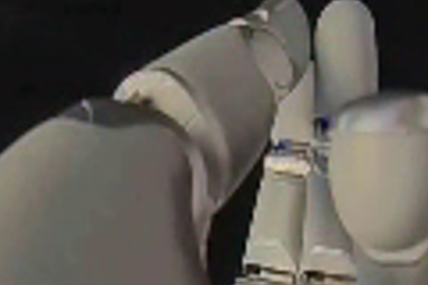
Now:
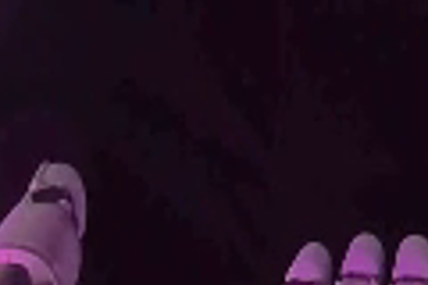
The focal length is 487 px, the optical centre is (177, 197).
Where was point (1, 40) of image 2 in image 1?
out of view
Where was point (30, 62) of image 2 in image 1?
out of view
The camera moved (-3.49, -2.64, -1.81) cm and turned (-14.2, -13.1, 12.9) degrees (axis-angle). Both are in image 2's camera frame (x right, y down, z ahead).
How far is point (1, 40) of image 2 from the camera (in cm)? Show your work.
In image 1: out of view, so can't triangulate
Depth by eye ≈ 82.3 cm
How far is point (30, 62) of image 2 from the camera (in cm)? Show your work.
In image 1: out of view, so can't triangulate
Depth by eye ≈ 79.3 cm
